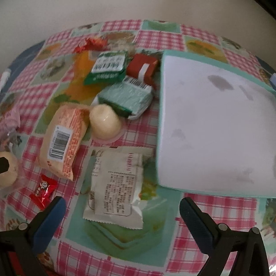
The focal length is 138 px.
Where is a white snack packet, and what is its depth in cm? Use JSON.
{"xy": [116, 185], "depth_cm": 13.0}
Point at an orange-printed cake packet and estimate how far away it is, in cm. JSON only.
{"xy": [66, 140], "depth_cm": 14.3}
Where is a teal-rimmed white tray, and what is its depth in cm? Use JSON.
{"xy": [221, 131], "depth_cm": 14.6}
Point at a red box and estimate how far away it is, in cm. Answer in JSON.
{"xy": [141, 66], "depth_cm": 17.1}
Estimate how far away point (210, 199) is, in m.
0.127
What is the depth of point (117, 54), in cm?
15.4
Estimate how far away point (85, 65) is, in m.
0.178
